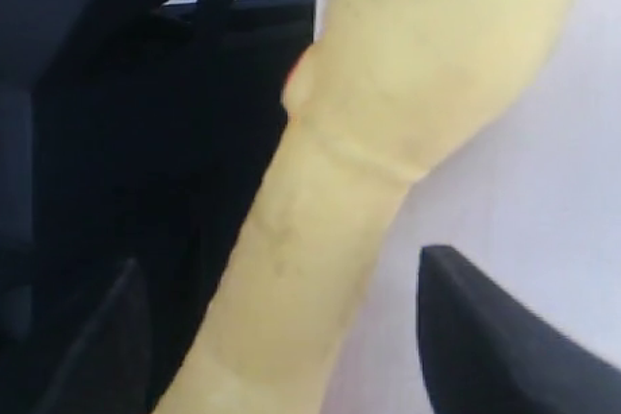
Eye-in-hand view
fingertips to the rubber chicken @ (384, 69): 2 inches
